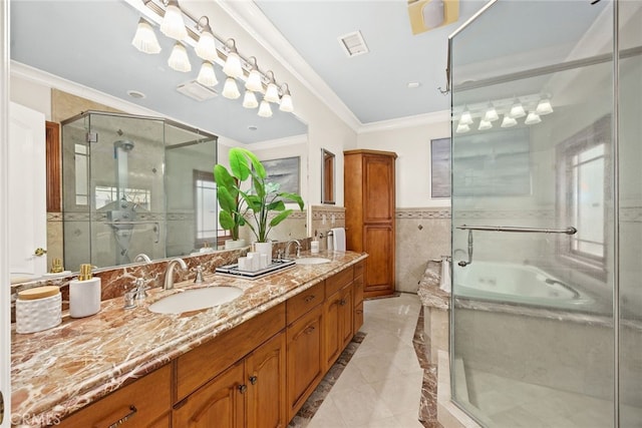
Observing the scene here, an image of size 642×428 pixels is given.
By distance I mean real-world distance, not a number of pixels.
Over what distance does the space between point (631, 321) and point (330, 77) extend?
8.95 feet

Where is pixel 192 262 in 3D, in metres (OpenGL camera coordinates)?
(-0.72, -0.27, -1.41)

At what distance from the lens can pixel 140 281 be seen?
1069 millimetres

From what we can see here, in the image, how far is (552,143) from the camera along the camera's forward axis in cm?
137

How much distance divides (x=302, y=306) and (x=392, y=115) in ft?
10.5

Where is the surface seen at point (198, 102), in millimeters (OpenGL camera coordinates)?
(-713, 646, -1467)

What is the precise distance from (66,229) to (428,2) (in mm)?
2342

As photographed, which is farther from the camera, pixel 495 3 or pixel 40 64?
pixel 495 3

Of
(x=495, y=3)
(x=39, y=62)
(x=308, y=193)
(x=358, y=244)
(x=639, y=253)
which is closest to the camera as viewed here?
(x=39, y=62)

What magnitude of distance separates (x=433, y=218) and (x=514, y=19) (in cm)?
256

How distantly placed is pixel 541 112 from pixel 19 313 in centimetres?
233

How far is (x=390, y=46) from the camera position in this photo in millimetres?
2158

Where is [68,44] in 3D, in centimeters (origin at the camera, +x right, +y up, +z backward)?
(-95, 64, -96)

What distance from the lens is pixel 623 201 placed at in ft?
3.60

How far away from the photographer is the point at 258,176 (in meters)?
1.87

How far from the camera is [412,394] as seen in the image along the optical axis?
1678 millimetres

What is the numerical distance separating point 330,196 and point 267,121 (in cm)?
132

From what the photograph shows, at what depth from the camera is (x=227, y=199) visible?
1628mm

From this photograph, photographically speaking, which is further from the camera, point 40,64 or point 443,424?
point 443,424

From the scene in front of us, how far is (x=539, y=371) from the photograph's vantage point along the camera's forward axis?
1.37 meters

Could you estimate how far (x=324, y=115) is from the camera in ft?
9.69

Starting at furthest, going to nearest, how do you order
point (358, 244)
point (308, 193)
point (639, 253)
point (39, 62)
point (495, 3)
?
point (358, 244), point (308, 193), point (495, 3), point (639, 253), point (39, 62)

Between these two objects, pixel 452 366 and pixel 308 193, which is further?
pixel 308 193
